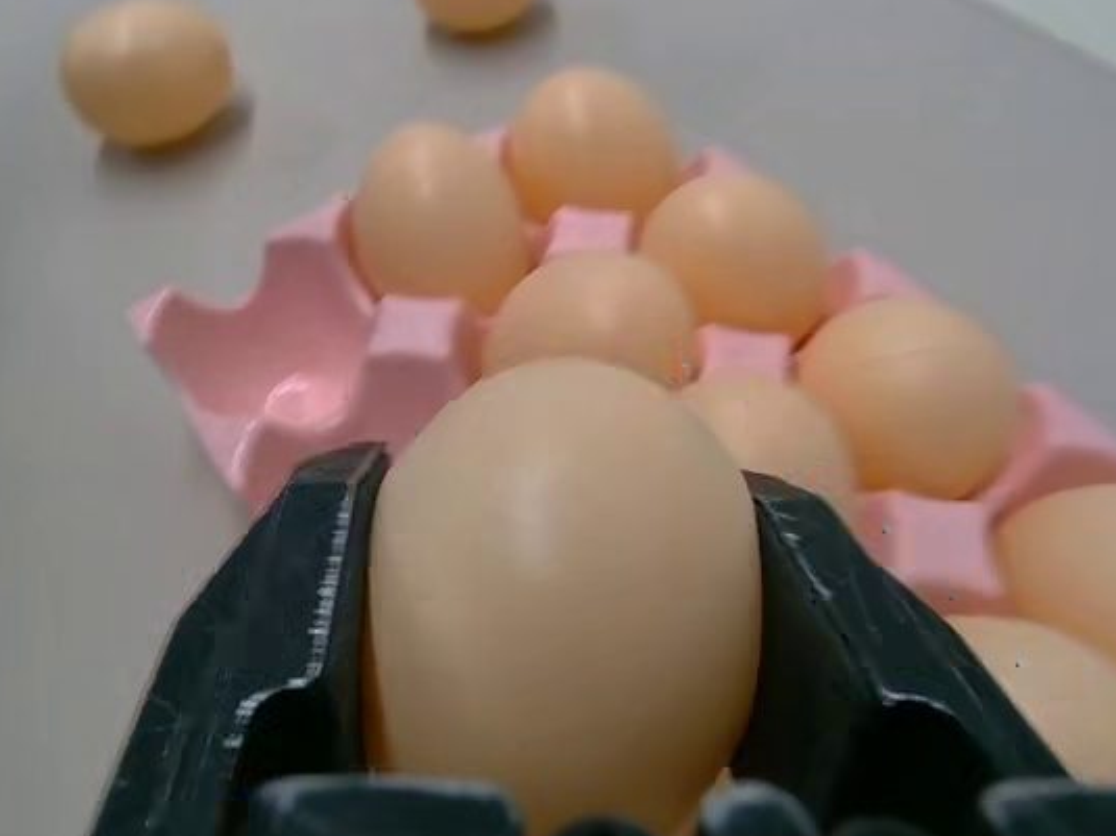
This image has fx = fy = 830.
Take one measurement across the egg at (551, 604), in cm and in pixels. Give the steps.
True span ~ 3.4 cm
Edge pixels: (368, 604), (758, 604)
Span in pixels = 758 - 368 = 390 px
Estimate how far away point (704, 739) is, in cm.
6.9
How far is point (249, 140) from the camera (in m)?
0.25
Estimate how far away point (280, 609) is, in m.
0.06
